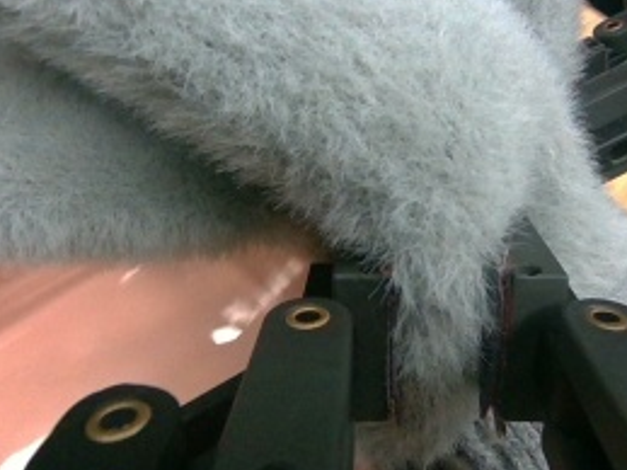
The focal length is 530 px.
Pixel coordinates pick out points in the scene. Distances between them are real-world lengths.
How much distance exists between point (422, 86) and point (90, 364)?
25.0cm

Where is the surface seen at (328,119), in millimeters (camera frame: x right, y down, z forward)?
(2, -17, 80)

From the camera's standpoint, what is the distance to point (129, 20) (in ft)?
0.265

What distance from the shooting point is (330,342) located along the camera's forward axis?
0.220ft

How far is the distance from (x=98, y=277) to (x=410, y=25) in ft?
0.864

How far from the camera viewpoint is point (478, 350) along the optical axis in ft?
0.272

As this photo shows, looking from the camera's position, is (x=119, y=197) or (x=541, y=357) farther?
(x=119, y=197)

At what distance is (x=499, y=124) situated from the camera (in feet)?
0.271

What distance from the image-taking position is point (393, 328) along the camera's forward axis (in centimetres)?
8.2

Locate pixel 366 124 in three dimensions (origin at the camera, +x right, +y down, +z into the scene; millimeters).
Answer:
(8, -17, 80)

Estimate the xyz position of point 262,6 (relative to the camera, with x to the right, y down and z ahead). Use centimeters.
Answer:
(-0.8, -3.9, 9.1)

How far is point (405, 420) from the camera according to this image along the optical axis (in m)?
0.089

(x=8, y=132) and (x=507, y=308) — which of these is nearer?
(x=507, y=308)

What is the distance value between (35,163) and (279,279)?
21.7cm

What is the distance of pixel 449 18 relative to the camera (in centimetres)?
8.5

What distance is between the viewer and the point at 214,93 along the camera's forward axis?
80 millimetres

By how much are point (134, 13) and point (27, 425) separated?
239 millimetres

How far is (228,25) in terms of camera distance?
9.1cm

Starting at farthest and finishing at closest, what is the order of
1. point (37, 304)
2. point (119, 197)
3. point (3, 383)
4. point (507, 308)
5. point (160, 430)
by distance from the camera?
1. point (37, 304)
2. point (3, 383)
3. point (119, 197)
4. point (507, 308)
5. point (160, 430)

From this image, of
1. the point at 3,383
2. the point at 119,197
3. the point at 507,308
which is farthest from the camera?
the point at 3,383

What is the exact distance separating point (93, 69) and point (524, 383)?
0.082 meters

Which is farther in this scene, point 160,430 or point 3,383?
point 3,383

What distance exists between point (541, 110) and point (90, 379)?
0.256m
